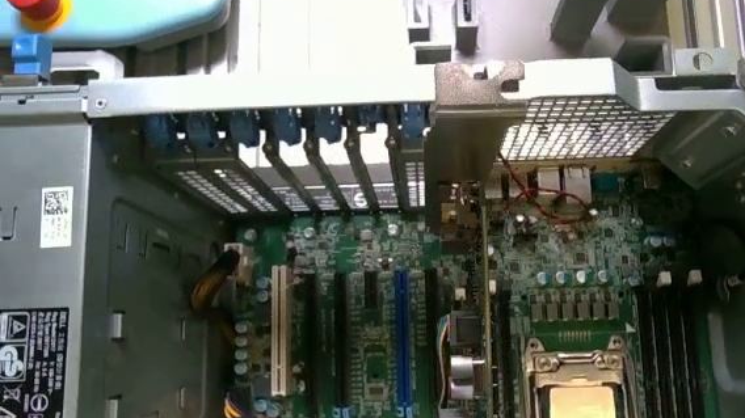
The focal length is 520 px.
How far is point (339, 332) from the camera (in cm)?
35.1
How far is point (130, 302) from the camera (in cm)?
24.6
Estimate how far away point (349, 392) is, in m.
0.344
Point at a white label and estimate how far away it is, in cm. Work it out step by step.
Pixel: (57, 201)
Opposite edges: (55, 247), (57, 188)
Span in pixels = √((57 − 55)² + (247 − 188)²) = 59 px
True span ≈ 2.5 cm
Distance = focal length × true span / span in pixels = 520 × 2.5 / 59 = 22.0 cm
